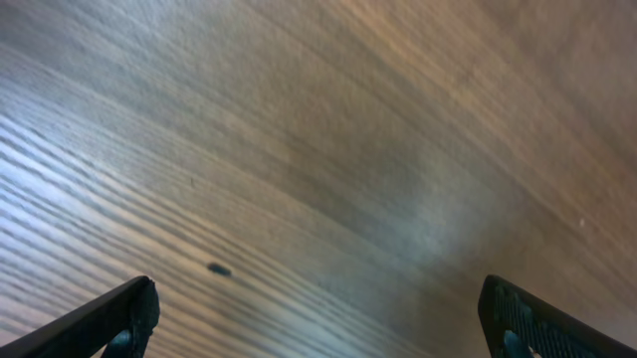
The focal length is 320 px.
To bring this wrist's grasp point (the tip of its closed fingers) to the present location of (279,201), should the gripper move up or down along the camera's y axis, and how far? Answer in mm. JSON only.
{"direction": "up", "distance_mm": 23}

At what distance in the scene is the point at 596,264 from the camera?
0.739 ft

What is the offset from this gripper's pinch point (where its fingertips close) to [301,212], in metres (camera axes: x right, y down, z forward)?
(-0.009, -0.016, 0.078)

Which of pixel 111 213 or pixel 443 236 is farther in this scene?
pixel 443 236

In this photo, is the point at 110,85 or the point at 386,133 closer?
the point at 110,85

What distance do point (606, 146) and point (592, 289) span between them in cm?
10.9

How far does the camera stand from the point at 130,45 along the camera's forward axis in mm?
136

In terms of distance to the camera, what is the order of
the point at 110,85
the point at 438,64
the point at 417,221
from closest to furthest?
the point at 110,85 → the point at 438,64 → the point at 417,221

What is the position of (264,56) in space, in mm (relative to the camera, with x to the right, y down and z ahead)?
(-25, -57, 147)

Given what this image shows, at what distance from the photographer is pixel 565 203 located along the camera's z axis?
204 millimetres

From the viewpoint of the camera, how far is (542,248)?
0.21 meters

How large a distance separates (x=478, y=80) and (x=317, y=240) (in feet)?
0.40

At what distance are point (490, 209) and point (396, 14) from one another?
0.410ft

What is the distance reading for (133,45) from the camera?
0.447ft

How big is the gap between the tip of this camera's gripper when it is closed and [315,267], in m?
0.09

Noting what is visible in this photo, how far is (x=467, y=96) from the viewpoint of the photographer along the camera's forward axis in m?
0.17

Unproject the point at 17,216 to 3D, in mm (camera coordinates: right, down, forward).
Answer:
(-140, 17, 148)

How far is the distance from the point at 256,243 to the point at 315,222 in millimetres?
33

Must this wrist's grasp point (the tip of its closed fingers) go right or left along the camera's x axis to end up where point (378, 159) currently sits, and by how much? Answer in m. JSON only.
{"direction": "right", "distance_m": 0.033}

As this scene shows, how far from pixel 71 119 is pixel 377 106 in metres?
0.14

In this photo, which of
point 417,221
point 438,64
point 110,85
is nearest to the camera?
point 110,85

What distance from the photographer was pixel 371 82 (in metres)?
0.16

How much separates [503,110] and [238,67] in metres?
0.14

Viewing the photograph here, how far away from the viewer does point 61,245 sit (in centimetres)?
15.5

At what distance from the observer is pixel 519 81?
0.570 ft

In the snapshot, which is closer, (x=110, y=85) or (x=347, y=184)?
(x=110, y=85)

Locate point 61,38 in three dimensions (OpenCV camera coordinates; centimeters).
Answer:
(-10.6, -5.8, 13.1)
